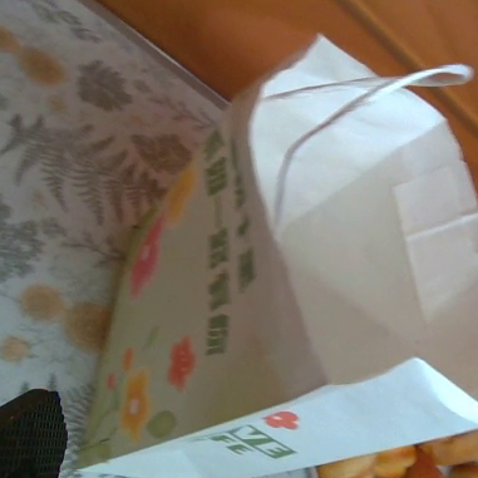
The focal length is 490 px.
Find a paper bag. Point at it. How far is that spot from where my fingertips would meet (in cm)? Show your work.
Where the fingertips would meet: at (296, 412), depth ≈ 9.6 cm
Paper bag: at (300, 325), depth ≈ 17.6 cm
Ahead = object depth - fingertip depth = 17.6 - 9.6 = 8.0 cm
Right of the fingertips ≈ 0.3 cm
Down from the fingertips ≈ -0.3 cm
Total distance = √(ahead² + right² + down²) = √(8.0² + 0.3² + (-0.3)²) = 8.0 cm
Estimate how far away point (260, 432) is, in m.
0.289
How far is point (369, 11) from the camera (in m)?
0.522
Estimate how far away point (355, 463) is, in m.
0.446
